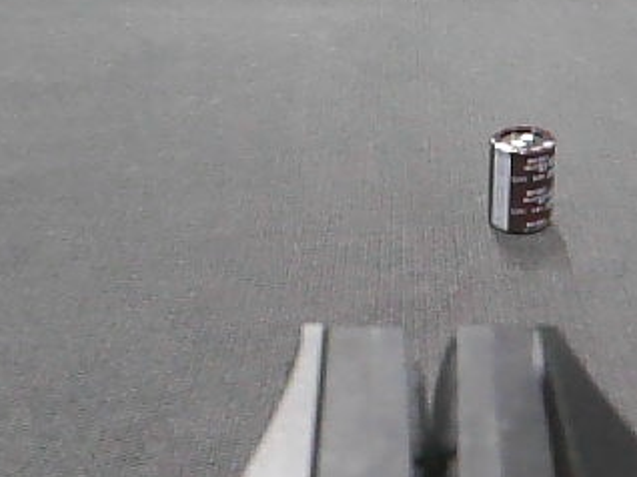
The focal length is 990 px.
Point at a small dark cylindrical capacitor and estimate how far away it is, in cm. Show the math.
Pixel: (523, 181)
Edges: (520, 234), (523, 125)
Size in pixels = sqrt((523 - 520)**2 + (234 - 125)**2) = 109 px
Physical size ~ 5.0 cm
Distance = focal length * physical size / size in pixels = 990 * 5.0 / 109 = 45.4 cm
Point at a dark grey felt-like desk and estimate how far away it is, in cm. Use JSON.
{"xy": [71, 203], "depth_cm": 48.2}
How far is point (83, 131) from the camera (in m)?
0.56
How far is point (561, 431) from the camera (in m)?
0.09
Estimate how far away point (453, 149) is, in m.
0.54
